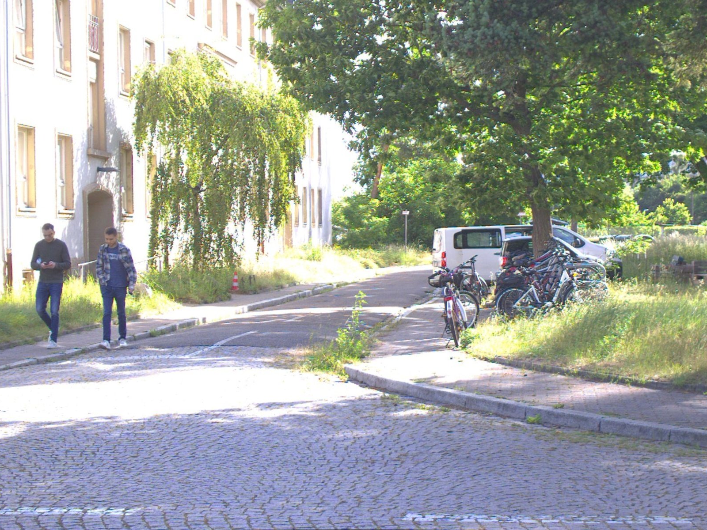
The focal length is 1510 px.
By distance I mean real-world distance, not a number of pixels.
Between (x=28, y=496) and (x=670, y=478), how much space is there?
13.2ft

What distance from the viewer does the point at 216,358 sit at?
19.8 metres

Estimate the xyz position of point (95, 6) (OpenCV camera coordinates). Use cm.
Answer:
(-679, -675, 3975)

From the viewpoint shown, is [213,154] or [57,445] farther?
[213,154]

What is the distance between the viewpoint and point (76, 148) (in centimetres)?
3857

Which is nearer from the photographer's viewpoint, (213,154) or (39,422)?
(39,422)

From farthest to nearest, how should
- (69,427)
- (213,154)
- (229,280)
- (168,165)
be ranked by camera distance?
(168,165) → (213,154) → (229,280) → (69,427)

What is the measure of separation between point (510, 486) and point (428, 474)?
0.73 m

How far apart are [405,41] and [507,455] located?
79.2 ft

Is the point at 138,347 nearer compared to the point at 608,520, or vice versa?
the point at 608,520

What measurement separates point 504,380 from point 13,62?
826 inches

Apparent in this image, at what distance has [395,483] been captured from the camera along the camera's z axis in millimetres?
9451

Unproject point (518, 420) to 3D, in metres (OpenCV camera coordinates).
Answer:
(1.44, 1.35, 13.24)

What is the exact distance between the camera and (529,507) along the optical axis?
848cm

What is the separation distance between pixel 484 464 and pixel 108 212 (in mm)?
32834

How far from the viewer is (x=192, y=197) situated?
43148 mm

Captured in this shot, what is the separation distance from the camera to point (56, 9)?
36526 mm

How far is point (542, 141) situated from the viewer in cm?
3245

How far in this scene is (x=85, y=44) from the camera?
38.8 metres

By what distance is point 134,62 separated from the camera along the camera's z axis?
1739 inches

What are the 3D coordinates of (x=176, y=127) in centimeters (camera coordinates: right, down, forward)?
(-521, -403, 4460)

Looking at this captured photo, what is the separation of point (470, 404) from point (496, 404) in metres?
0.36

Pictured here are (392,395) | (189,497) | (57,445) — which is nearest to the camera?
(189,497)
